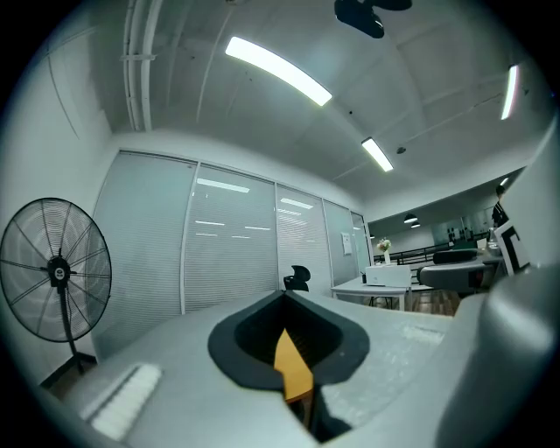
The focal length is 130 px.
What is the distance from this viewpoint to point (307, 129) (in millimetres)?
2085

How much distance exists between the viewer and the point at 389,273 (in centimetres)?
126.3

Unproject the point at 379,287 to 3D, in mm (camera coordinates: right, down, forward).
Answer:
(1194, 747, 1317)

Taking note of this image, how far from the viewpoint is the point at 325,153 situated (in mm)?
2612

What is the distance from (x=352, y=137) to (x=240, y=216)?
2.59 meters

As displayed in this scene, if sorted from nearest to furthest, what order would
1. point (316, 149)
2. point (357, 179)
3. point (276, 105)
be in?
point (276, 105), point (316, 149), point (357, 179)

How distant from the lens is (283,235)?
1.75 m

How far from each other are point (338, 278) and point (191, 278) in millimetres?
2254

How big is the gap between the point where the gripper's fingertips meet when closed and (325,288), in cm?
221.4

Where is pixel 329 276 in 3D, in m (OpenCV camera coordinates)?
(0.804, 0.838, 2.083)

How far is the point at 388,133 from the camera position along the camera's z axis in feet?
6.36

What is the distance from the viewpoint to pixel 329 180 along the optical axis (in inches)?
109.25

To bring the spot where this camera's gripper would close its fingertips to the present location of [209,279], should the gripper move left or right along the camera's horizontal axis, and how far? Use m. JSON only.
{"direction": "left", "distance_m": 0.713}

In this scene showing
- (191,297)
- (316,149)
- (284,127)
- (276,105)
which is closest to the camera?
(191,297)

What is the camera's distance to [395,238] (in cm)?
382.0

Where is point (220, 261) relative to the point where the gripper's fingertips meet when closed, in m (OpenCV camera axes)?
(-0.628, 0.299, 1.139)

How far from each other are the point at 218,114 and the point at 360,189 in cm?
404.6

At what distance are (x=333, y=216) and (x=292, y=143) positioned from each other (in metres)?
1.68

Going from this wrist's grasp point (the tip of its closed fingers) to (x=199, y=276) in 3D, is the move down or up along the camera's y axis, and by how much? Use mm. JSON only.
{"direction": "down", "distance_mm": 429}

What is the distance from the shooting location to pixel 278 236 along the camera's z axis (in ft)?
5.58

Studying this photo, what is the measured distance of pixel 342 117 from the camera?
5.780 feet

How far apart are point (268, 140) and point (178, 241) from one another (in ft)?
6.57

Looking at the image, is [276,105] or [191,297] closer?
[191,297]

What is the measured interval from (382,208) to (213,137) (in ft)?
13.39

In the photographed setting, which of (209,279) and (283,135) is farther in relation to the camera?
(283,135)

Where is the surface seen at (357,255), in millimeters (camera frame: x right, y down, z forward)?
(1769, 687, 2807)

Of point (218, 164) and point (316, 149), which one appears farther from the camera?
point (316, 149)
